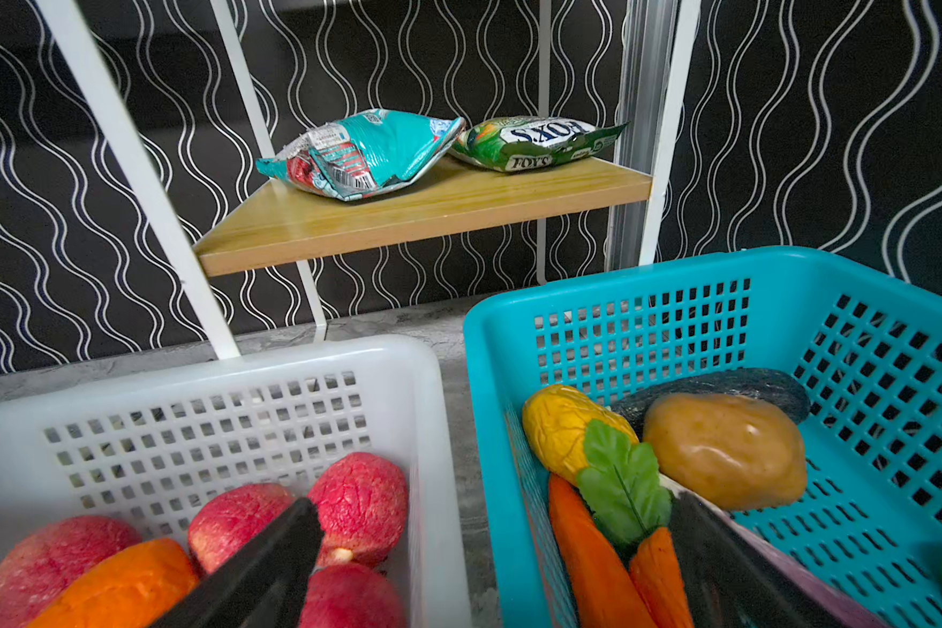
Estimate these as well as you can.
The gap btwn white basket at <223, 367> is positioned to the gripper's left.
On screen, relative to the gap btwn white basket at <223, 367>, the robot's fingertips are lower.
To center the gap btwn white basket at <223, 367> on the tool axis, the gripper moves 16 centimetres left and 3 centimetres down.
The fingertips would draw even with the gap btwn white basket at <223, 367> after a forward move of 11 centimetres.
